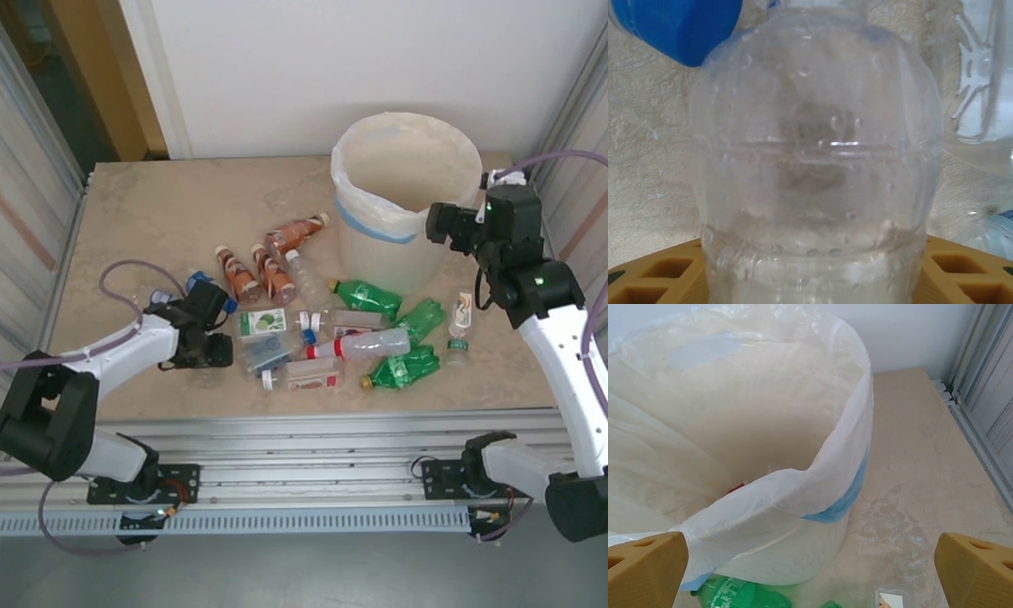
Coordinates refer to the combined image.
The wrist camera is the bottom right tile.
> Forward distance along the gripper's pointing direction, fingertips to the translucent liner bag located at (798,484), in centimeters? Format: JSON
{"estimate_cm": 4.1}
